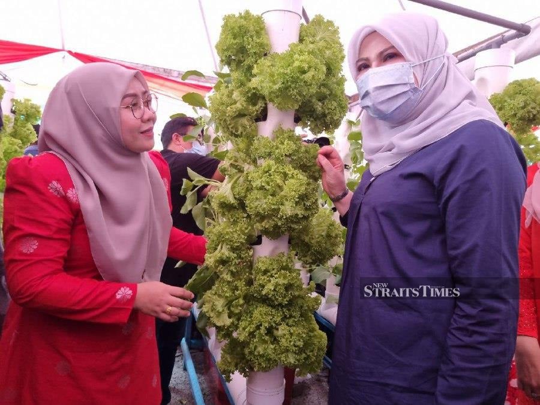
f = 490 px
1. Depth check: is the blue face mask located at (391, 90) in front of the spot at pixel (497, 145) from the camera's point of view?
Nope.
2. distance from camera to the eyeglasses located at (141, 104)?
133 centimetres.
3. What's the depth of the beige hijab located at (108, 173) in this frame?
129 centimetres.
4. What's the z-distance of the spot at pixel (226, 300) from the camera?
135 centimetres.
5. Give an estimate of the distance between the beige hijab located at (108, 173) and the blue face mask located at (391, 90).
75 centimetres.
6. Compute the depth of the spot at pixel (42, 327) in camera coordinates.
121 centimetres.
